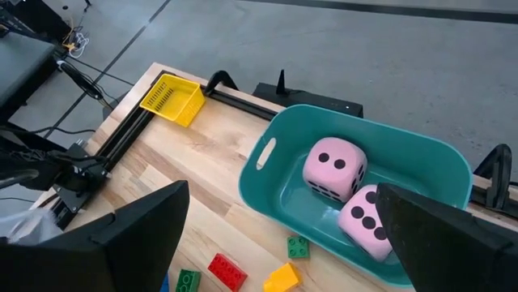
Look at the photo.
### If the gripper wants to line up with the small yellow block near <285, 279>, which way should it move laterally?
a. left
b. right
b.

### Quick one: left or right to back the gripper off from the pink die near <335, 165>?
a. left
b. right
a.

### The small yellow block near <285, 279> stays where it is. Does the pink die near <335, 165> need to move up or down in the image to get there?
a. up
b. down
b.

### which direction does the small yellow block near <285, 279> need to be dragged to reach the teal tub near <414, 161>, right or left?
a. right
b. left
a.

### With respect to the image's vertical axis, is the teal tub near <414, 161> displaced down or up from the small yellow block near <285, 279>?
a. down
b. up
b.

### Does a forward translation of 7 in leave the gripper's fingertips short of the point level with the pink die near <335, 165>?
a. Yes
b. No
a.

